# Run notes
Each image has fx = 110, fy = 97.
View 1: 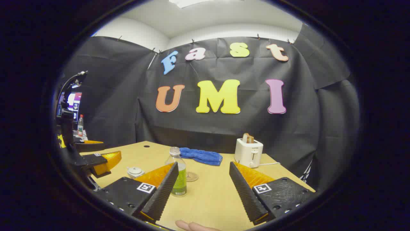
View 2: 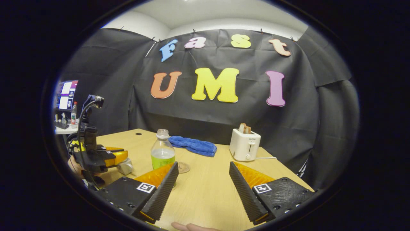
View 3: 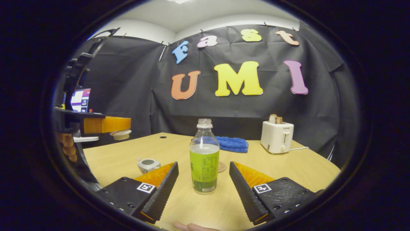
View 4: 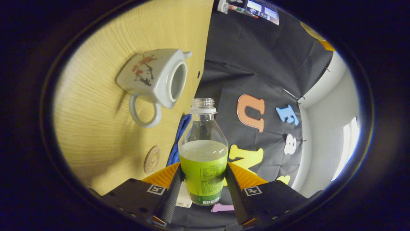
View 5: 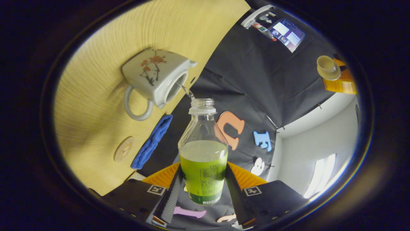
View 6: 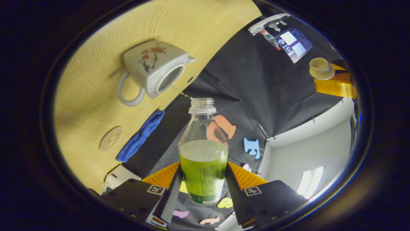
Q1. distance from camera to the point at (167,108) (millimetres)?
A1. 717 mm

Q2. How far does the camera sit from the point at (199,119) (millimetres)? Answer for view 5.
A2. 115 mm

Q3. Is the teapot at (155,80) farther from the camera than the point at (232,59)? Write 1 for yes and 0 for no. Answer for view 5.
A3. 0

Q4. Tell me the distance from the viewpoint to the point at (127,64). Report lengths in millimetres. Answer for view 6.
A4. 65 mm

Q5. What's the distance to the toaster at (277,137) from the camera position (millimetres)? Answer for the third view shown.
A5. 380 mm

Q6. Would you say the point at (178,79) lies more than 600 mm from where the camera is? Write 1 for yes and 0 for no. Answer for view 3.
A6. 1

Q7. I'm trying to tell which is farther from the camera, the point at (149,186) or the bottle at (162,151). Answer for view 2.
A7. the bottle at (162,151)

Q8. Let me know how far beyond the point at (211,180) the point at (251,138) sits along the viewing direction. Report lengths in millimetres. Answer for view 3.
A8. 495 mm

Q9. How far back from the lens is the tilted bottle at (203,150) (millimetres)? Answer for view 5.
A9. 101 mm

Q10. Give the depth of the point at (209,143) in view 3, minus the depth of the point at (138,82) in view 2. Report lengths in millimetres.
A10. -870 mm

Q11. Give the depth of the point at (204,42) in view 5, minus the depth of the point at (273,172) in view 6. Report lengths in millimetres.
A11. -1634 mm

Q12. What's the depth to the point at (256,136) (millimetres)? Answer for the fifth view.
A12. 1123 mm

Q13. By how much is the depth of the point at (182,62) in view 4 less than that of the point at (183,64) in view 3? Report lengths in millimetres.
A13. 913 mm

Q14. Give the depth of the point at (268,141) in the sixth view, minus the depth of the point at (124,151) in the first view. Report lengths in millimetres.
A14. 1036 mm

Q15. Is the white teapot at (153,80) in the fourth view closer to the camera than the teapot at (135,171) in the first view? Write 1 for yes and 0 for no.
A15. 1

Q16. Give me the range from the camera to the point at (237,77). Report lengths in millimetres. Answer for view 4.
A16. 977 mm

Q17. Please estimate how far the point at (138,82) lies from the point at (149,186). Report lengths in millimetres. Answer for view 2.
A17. 1426 mm

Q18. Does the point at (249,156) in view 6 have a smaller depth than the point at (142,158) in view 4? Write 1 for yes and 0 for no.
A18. 0

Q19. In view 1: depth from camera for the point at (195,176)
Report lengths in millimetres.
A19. 394 mm

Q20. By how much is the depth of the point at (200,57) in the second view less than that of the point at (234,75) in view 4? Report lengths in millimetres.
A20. 159 mm

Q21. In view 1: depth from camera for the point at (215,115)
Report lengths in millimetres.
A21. 799 mm

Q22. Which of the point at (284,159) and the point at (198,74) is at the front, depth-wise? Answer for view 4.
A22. the point at (198,74)

